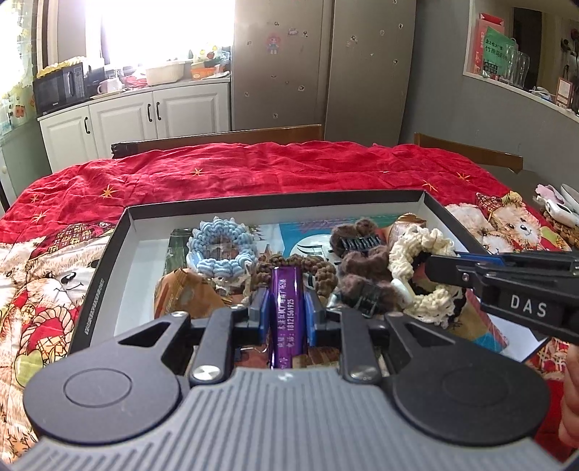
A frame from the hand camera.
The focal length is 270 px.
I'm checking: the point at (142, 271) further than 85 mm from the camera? yes
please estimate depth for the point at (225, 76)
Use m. Somewhere near 1.350 m.
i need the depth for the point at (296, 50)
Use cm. Somewhere near 102.6 cm.
